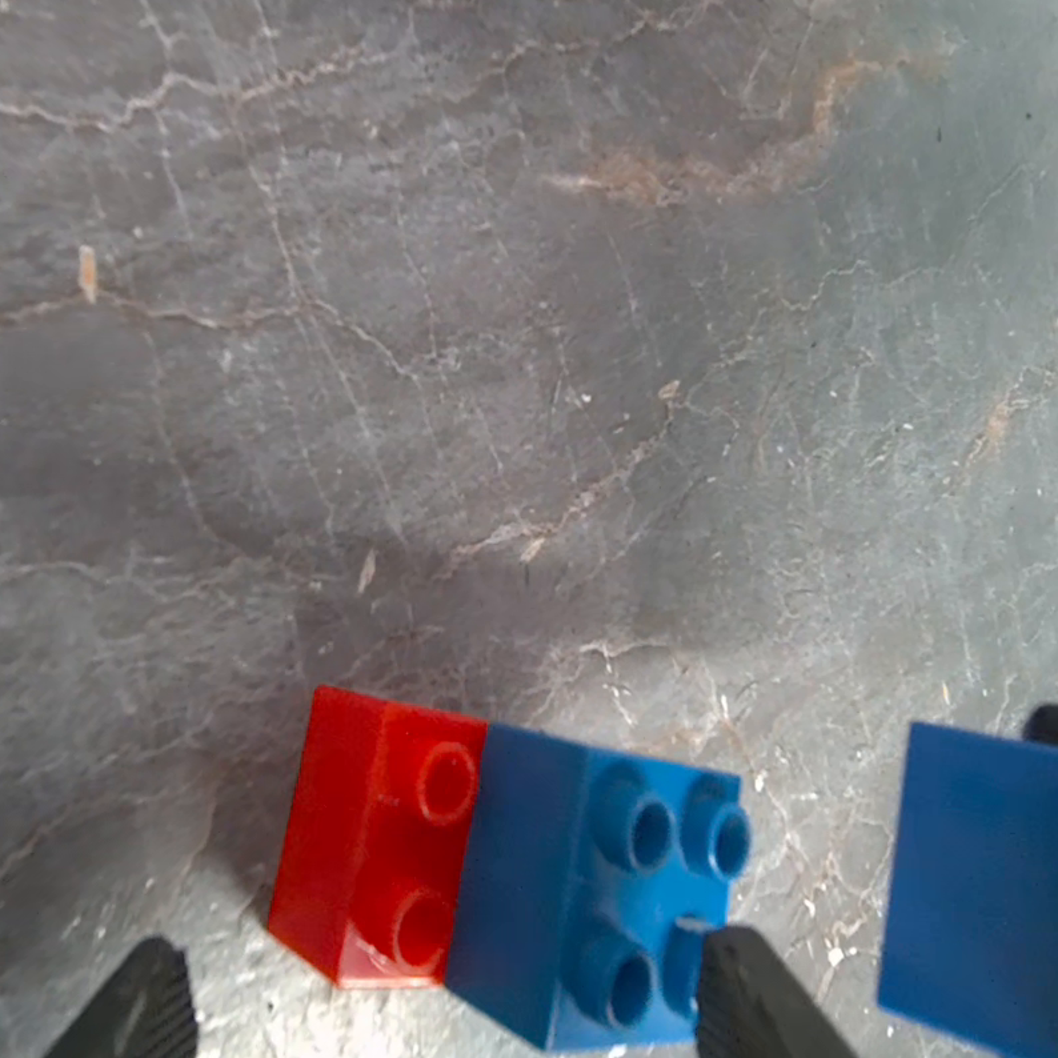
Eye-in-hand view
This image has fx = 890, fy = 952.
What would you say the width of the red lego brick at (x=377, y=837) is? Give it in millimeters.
24 mm
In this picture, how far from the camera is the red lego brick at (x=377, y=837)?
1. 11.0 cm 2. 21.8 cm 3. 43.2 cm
1. 11.0 cm
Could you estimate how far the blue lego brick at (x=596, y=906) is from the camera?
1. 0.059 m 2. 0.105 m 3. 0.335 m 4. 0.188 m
2. 0.105 m
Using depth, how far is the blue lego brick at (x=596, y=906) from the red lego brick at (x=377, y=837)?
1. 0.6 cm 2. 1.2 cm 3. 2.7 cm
3. 2.7 cm
